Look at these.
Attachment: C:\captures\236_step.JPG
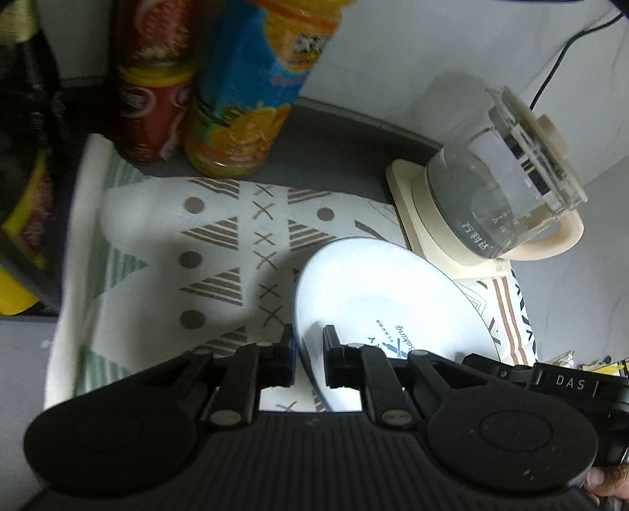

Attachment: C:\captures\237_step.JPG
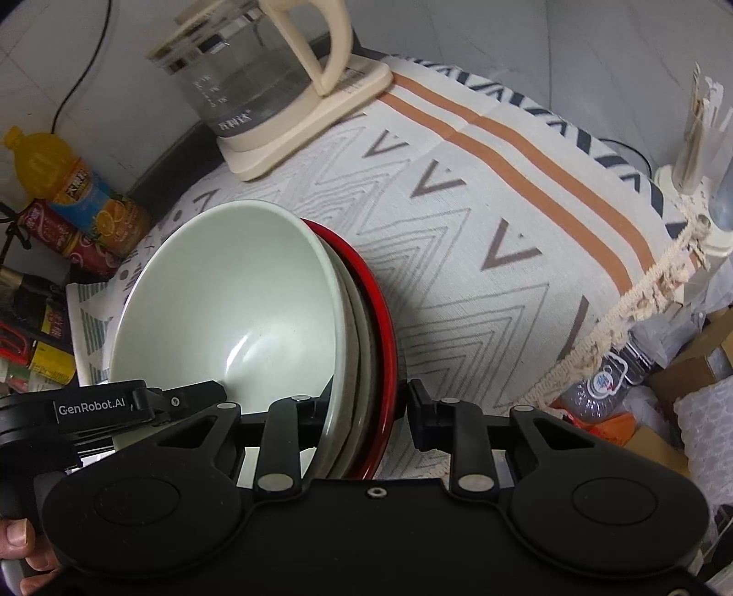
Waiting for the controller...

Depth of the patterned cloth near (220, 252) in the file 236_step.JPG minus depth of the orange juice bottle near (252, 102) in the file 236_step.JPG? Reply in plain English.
The front-to-back separation from the orange juice bottle near (252, 102) in the file 236_step.JPG back to the patterned cloth near (220, 252) in the file 236_step.JPG is 4.9 centimeters.

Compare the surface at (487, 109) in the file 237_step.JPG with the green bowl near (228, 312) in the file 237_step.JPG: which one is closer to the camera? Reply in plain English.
Of the surface at (487, 109) in the file 237_step.JPG and the green bowl near (228, 312) in the file 237_step.JPG, the one in front from the camera's view is the green bowl near (228, 312) in the file 237_step.JPG.

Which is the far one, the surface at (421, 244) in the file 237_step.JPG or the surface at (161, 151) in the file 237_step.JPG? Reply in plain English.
Of the surface at (421, 244) in the file 237_step.JPG and the surface at (161, 151) in the file 237_step.JPG, the one sitting further away is the surface at (161, 151) in the file 237_step.JPG.

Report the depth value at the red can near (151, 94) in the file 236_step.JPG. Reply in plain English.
In camera coordinates, the red can near (151, 94) in the file 236_step.JPG has a depth of 16.5 centimeters.

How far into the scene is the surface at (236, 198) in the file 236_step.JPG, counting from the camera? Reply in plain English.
The distance from the camera to the surface at (236, 198) in the file 236_step.JPG comes out to 24.9 centimeters.

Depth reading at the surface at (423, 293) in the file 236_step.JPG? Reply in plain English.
The surface at (423, 293) in the file 236_step.JPG has a depth from the camera of 21.8 centimeters.

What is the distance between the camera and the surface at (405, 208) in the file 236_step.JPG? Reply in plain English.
Looking through the camera, the surface at (405, 208) in the file 236_step.JPG is about 32.3 centimeters away.

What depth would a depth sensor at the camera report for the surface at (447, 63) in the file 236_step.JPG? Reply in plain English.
The distance from the camera to the surface at (447, 63) in the file 236_step.JPG is 25.5 centimeters.

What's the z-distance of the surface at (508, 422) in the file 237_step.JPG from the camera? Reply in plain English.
The surface at (508, 422) in the file 237_step.JPG is at a depth of 8.8 centimeters.

